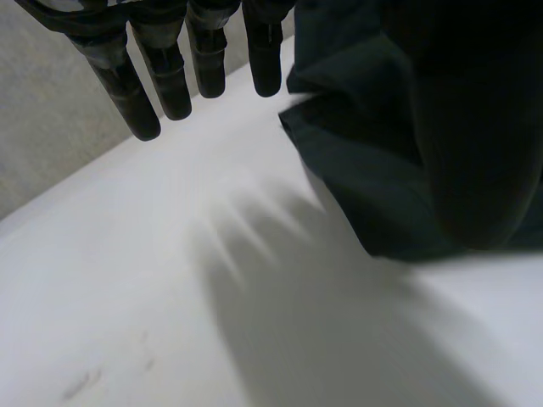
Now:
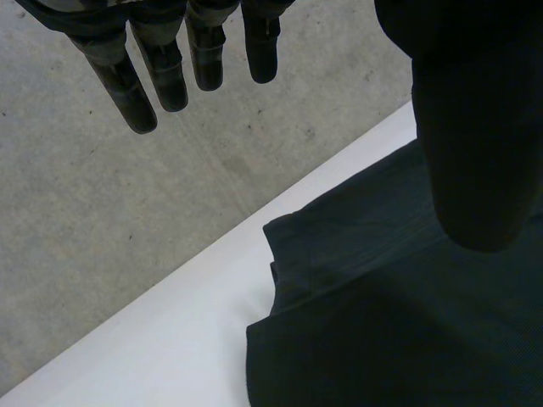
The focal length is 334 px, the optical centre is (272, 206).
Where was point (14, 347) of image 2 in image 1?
[10, 177]
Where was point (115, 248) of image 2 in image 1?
[94, 96]
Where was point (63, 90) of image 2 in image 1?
out of view
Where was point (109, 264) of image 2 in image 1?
[89, 110]
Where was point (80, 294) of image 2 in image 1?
[64, 136]
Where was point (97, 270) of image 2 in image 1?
[78, 115]
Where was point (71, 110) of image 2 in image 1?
out of view
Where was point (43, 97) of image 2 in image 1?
out of view
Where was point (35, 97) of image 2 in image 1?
out of view
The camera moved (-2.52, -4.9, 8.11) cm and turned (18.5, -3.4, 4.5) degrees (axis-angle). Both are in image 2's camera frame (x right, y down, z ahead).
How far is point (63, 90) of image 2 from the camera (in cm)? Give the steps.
Match in image 1: out of view, so can't triangulate
Estimated depth ~ 55.1 cm
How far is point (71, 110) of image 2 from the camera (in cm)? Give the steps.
Match in image 1: out of view, so can't triangulate
Estimated depth ~ 55.7 cm
